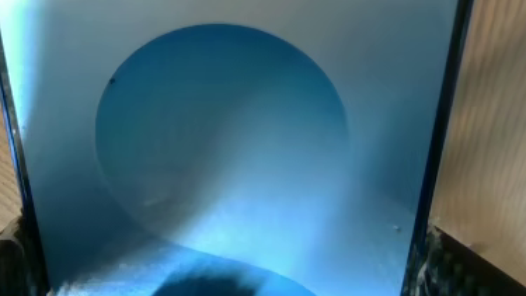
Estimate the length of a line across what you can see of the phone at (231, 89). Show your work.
True span ≈ 7.7 cm
Endpoints: (0, 89), (452, 89)
Apparent span = 452 − 0 = 452 px
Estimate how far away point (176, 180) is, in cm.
8.4
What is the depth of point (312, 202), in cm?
8.5
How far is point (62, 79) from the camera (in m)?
0.078
